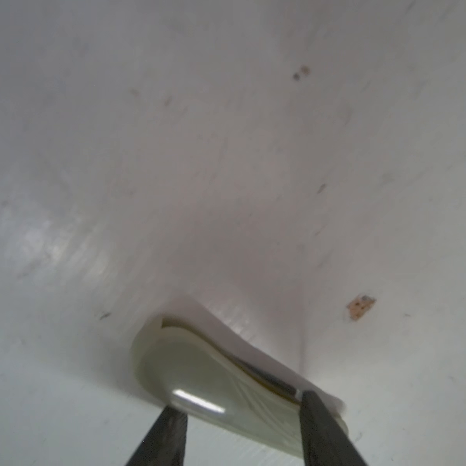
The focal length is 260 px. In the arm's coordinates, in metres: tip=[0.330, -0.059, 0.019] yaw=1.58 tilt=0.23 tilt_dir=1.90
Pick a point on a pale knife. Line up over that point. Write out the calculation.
Pale knife: pixel (199, 371)
Going straight down, the gripper lands at: (223, 391)
Offset right in the picture ≈ -0.009 m
Offset up in the picture ≈ 0.017 m
Picture right, in the arm's axes = (cos(yaw), sin(yaw)) = (cos(1.58), sin(1.58)) = (-0.009, 1.000)
Picture up, in the arm's axes = (-sin(yaw), cos(yaw)) = (-1.000, -0.009)
Move = offset right * picture right + offset up * picture up = -0.009 * (-0.009, 1.000) + 0.017 * (-1.000, -0.009) = (-0.017, -0.009) m
New position = tip + move = (0.330, -0.059) + (-0.017, -0.009) = (0.313, -0.068) m
Distance to move = sqrt((-0.017)^2 + (-0.009)^2) = 0.019 m
Lined up before moving (within 0.02 m)? 0.019 < 0.02, so yes
